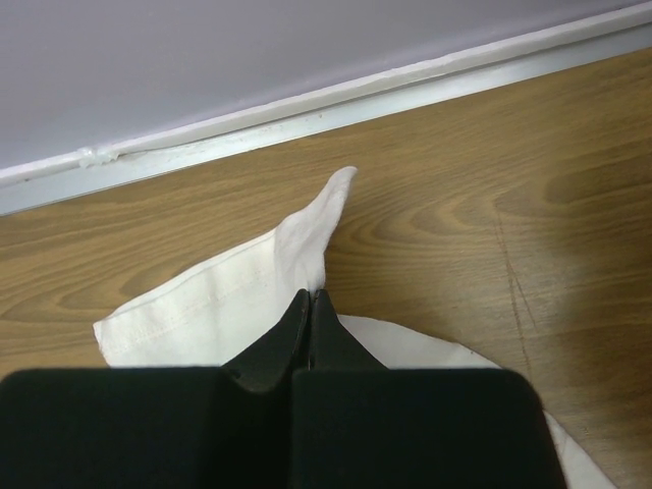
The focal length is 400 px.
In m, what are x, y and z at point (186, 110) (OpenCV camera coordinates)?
(-0.082, -0.079, 0.231)

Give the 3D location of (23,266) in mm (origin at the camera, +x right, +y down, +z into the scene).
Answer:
(-195, 13, 253)

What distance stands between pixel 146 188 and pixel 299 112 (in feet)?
0.337

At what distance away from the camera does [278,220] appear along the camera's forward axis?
0.723 ft

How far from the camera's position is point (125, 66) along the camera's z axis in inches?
7.26

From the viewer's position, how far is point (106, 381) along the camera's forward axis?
0.110ft

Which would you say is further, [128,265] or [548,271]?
[128,265]

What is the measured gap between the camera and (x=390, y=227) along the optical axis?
20.7cm

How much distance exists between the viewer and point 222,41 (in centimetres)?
17.9

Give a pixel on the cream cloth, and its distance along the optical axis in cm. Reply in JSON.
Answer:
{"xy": [224, 294], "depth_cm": 21.8}

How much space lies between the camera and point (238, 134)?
238 millimetres

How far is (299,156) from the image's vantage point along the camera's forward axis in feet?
0.730

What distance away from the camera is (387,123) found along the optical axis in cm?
21.4

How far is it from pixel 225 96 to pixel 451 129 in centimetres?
12.5

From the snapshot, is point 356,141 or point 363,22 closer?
point 363,22

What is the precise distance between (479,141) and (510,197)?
0.033m

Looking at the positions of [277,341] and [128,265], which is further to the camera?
[128,265]

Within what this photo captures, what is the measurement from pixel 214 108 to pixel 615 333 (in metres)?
0.238
